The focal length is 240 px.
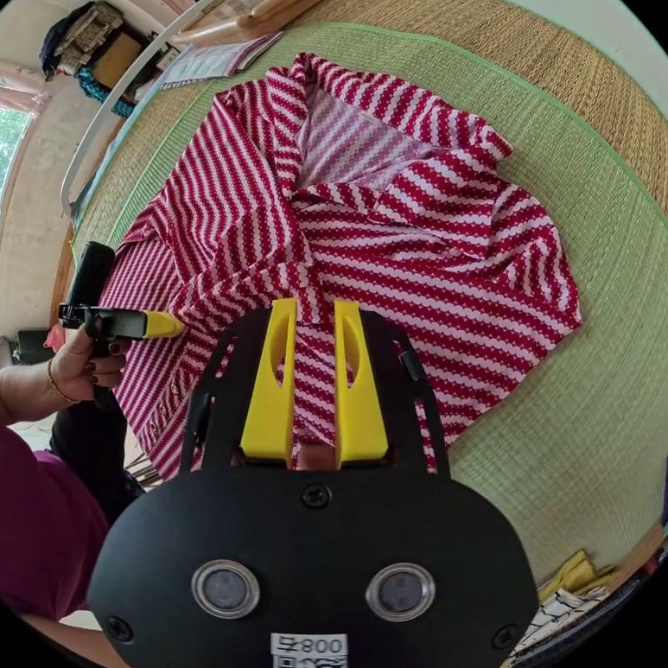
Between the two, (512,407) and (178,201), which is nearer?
(512,407)

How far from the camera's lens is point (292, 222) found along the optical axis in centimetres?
20.3

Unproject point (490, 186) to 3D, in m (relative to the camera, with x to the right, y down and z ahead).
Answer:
(0.138, -0.121, 0.158)

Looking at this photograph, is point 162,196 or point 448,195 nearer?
point 448,195

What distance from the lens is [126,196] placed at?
33.8 cm

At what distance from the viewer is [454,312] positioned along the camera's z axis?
0.18m

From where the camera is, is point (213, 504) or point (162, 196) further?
point (162, 196)

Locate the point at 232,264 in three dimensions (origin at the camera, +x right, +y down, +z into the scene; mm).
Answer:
(-103, -70, 224)

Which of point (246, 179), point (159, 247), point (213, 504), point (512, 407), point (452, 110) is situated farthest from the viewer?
point (159, 247)

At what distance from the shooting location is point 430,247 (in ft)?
0.59

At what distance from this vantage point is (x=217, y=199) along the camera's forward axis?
9.60 inches

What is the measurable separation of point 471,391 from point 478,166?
17.5 centimetres

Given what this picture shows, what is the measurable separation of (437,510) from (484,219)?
0.645ft

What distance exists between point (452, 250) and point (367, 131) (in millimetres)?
146

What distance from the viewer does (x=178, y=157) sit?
0.28 m

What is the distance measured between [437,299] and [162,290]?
35.0cm

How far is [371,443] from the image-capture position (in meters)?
0.07

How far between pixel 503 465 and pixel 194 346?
355mm

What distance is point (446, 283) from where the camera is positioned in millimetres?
174

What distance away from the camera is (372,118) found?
0.18 meters

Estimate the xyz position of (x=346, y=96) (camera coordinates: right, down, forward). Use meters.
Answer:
(0.019, -0.244, 0.174)

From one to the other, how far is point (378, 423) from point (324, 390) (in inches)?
5.81

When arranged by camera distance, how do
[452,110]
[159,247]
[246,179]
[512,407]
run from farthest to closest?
1. [159,247]
2. [246,179]
3. [512,407]
4. [452,110]
